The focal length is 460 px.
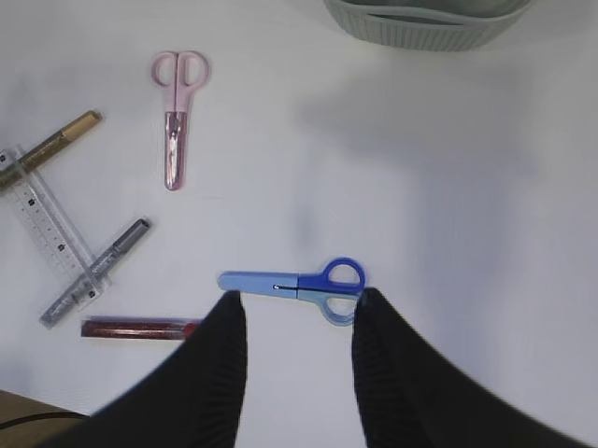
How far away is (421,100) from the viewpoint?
1.241ft

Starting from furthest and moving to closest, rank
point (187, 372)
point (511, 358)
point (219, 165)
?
point (219, 165), point (511, 358), point (187, 372)

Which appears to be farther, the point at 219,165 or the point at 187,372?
the point at 219,165

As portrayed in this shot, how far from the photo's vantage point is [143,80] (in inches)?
16.45

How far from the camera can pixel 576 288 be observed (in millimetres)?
352

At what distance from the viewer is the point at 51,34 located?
1.427 ft

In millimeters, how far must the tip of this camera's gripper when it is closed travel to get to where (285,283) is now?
265

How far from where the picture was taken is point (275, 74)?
1.310ft

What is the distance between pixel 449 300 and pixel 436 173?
0.336ft

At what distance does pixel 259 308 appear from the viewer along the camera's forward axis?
1.282ft

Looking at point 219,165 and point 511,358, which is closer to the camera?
point 511,358

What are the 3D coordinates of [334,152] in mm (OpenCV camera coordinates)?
(29, -45, 388)

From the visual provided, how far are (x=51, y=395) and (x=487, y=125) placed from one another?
44.5cm

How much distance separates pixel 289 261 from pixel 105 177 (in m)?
0.186

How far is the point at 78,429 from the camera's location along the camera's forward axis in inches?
2.49

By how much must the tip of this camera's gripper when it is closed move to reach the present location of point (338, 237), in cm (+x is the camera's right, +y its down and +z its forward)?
(3.3, 0.1, 26.2)

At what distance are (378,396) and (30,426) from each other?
1.529ft

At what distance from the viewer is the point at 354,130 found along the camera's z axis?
1.267 ft

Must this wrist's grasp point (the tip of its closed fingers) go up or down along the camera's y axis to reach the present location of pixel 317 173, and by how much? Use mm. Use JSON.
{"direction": "up", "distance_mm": 54}

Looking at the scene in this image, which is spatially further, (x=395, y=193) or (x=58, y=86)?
(x=58, y=86)

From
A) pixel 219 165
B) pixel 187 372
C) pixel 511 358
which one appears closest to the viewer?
pixel 187 372

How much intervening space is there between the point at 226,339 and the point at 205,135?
0.334m

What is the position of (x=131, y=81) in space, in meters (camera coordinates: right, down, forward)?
(-0.154, -0.113, 0.420)

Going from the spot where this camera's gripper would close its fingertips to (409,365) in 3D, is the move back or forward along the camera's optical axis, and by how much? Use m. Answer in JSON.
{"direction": "back", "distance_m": 0.040}

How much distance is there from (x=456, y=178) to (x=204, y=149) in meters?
0.216

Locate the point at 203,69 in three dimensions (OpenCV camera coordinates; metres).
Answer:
(-0.086, -0.121, 0.408)

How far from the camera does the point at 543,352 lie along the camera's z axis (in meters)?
0.354
